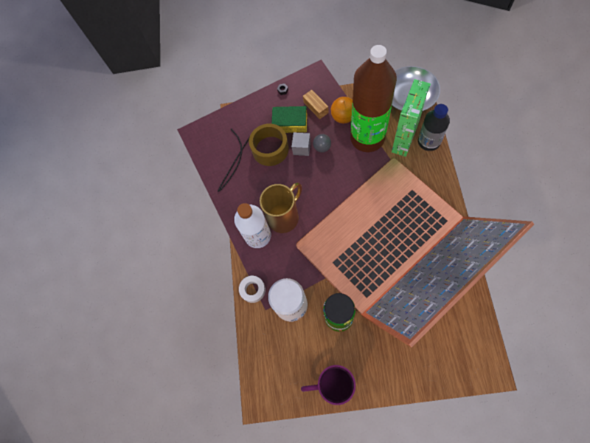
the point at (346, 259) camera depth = 101 cm
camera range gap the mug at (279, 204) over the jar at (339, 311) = 23 cm
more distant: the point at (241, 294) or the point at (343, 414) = the point at (343, 414)
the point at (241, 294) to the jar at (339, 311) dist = 25 cm
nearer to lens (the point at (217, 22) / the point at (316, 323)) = the point at (316, 323)
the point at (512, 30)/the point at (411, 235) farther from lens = the point at (512, 30)
